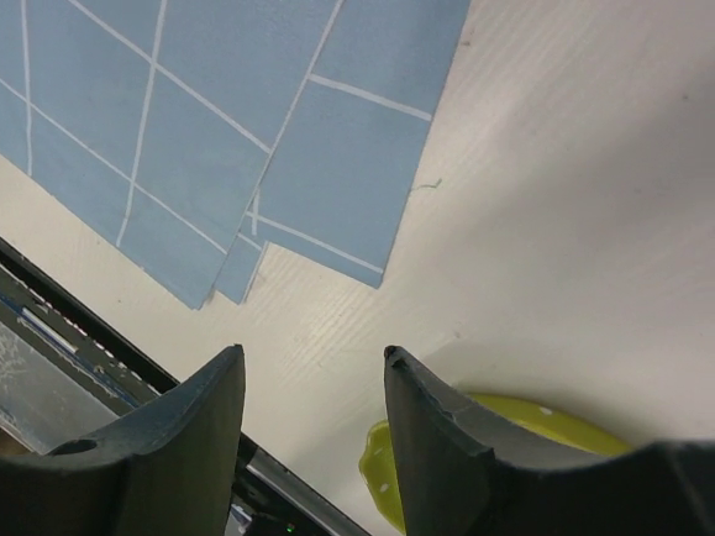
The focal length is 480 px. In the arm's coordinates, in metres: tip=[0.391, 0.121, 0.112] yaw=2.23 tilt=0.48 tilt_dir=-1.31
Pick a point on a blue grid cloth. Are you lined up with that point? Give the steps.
Blue grid cloth: pixel (205, 130)
Going straight down, the gripper lands at: (411, 205)
Gap right in the picture ~ -0.111 m
Gap up in the picture ~ 0.015 m
Picture right, in the arm's axes = (cos(yaw), sin(yaw)) = (cos(2.23), sin(2.23)) = (-0.612, 0.790)
Picture up, in the arm's axes = (-sin(yaw), cos(yaw)) = (-0.790, -0.612)
Move = gap right * picture right + gap up * picture up = -0.111 * (-0.612, 0.790) + 0.015 * (-0.790, -0.612) = (0.056, -0.097) m
Target = tip + move = (0.391, 0.121) + (0.056, -0.097) = (0.447, 0.024) m
Distance to move = sqrt(0.056**2 + (-0.097)**2) = 0.112 m
Lined up (within 0.02 m)? 0.112 >= 0.02, so no
